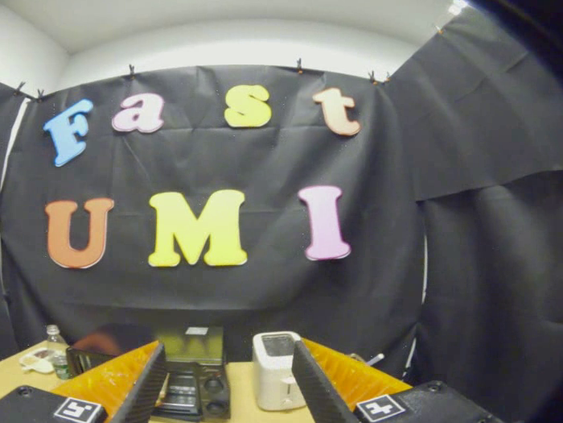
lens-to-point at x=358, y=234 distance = 93.9 cm.
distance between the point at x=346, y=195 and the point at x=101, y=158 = 93.6 cm.
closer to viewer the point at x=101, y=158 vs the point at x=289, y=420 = The point at x=289, y=420.
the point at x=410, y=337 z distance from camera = 84.2 cm.
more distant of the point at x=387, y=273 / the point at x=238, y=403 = The point at x=387, y=273.
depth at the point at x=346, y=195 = 95.0 cm.
